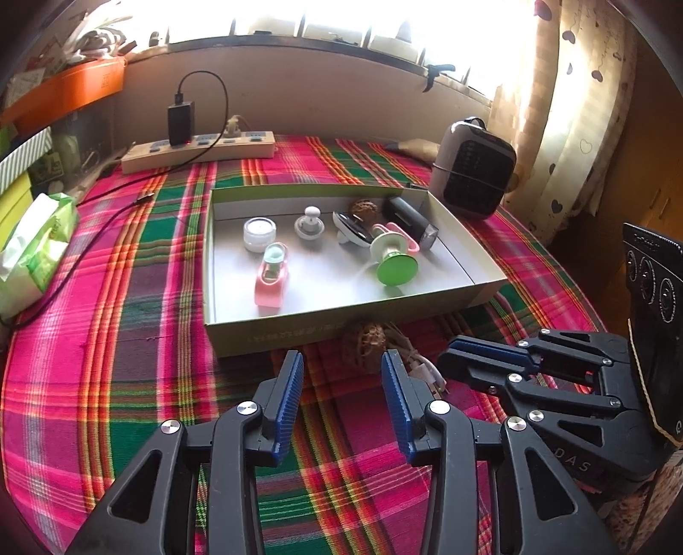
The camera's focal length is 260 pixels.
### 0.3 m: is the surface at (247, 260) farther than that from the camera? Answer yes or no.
no

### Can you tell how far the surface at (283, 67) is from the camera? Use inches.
~14.5 in

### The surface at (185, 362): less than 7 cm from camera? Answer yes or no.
no

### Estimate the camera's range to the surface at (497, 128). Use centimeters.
~43.8 cm

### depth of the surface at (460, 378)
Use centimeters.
~12.7 cm

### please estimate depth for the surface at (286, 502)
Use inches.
~3.9 in

